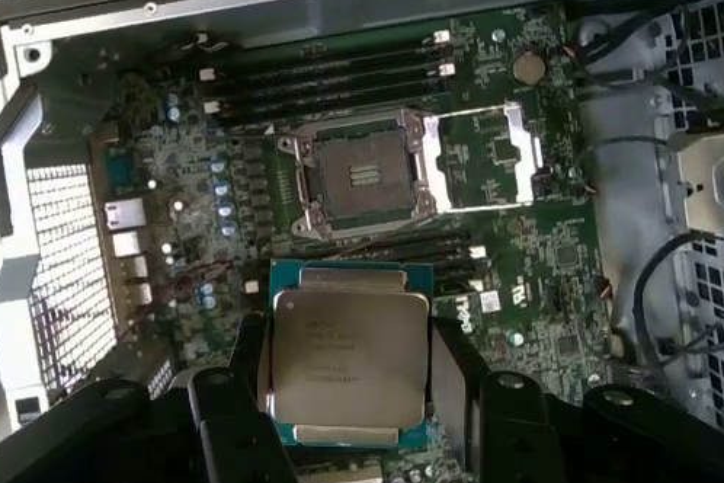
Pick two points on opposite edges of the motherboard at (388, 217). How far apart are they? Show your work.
True size ≈ 28.9 cm
Edge pixels: (141, 240), (590, 200)
Apparent size = √((590 − 141)² + (240 − 200)²) = 451 px
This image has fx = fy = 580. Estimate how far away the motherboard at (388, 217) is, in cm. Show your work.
Distance from the camera = focal length × true size ÷ apparent size = 580 × 28.9 ÷ 451 = 37.2 cm
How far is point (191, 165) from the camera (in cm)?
37.5
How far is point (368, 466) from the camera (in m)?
0.38
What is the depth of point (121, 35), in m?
0.29
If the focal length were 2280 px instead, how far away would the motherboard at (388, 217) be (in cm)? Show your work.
Distance from the camera = focal length × true size ÷ apparent size = 2280 × 28.9 ÷ 451 = 146.1 cm
